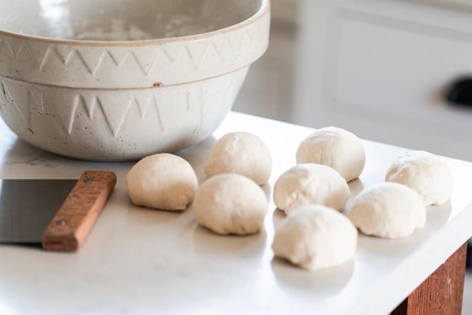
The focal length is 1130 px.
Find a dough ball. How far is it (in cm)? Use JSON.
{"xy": [316, 238], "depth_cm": 85.5}
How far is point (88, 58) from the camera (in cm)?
95.6
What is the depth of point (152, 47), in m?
0.959
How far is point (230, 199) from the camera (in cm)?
90.7
